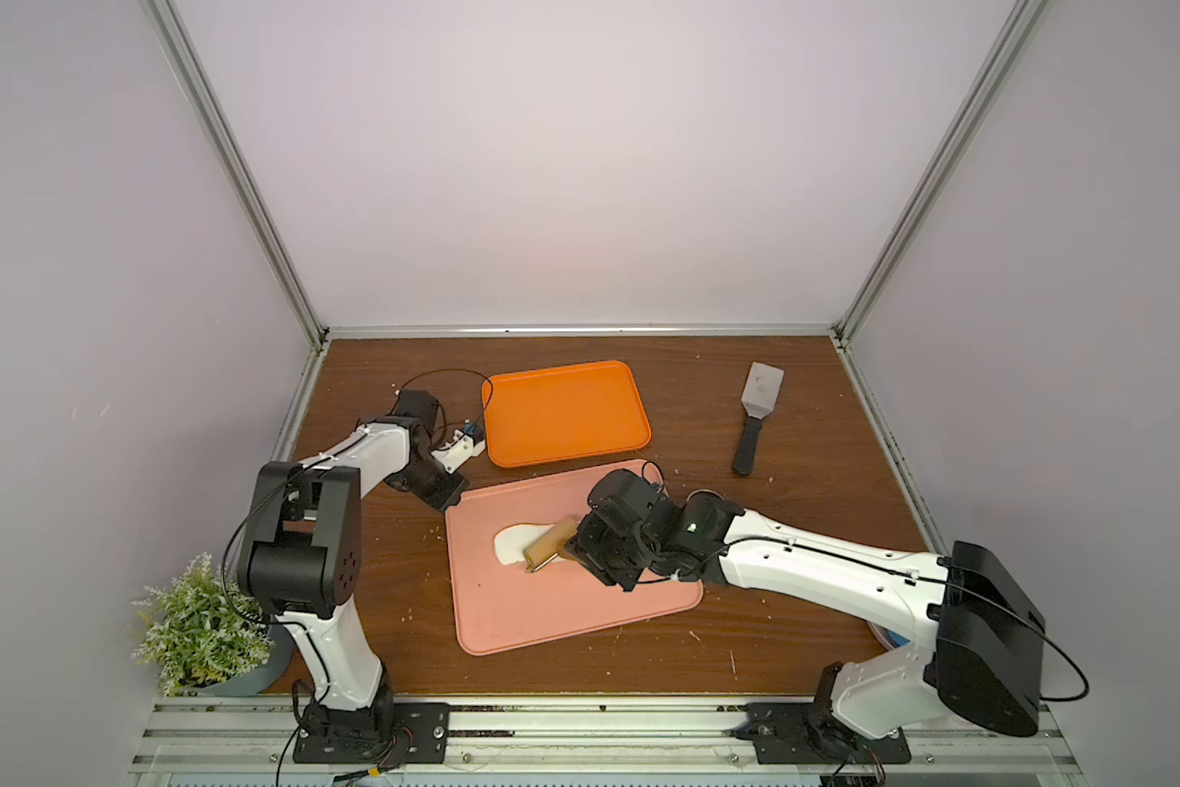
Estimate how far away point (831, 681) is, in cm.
66.3
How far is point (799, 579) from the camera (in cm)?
50.3
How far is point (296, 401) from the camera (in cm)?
119.0
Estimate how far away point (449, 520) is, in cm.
94.5
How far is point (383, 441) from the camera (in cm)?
66.5
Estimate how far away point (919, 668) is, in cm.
50.6
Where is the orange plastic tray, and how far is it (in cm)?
(569, 413), 112.9 cm
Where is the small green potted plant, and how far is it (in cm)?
(206, 631), 66.9 cm
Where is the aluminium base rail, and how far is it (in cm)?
(484, 736), 75.9 cm
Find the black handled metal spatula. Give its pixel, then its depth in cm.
(760, 393), 112.4 cm
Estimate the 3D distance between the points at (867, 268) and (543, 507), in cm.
81.7
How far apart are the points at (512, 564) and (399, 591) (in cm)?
18.1
